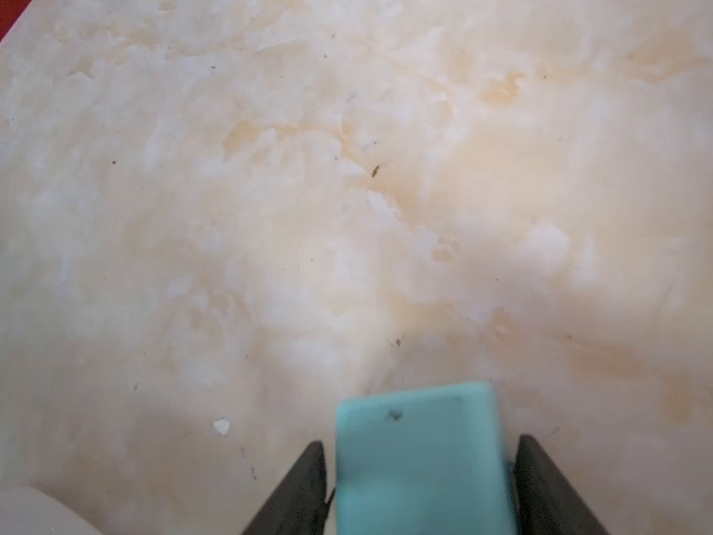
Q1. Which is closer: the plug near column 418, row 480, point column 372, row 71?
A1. the plug near column 418, row 480

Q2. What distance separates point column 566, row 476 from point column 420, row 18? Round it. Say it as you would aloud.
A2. six inches

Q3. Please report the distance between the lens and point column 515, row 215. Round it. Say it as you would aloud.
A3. four inches

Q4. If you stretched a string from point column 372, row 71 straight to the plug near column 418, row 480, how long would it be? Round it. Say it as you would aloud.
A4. five inches

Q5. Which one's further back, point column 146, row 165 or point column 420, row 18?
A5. point column 146, row 165

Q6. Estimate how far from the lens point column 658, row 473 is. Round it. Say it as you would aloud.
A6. three inches

